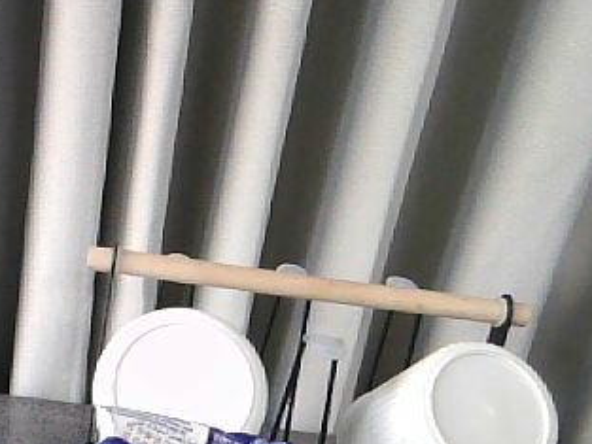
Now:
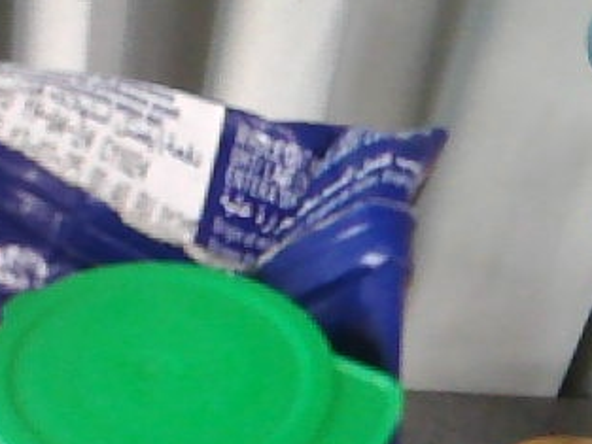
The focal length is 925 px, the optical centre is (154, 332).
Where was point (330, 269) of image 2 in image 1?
moved
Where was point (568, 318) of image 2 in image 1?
out of view
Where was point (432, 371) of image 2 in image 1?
out of view
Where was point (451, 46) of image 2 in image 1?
out of view
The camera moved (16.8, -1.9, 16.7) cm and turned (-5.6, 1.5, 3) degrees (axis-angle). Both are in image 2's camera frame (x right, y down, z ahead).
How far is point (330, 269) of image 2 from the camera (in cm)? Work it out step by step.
In image 1: it moved, so can't triangulate
Depth ≈ 8.2 cm
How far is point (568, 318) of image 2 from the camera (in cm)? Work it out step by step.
In image 1: out of view, so can't triangulate
Depth ≈ 53.8 cm
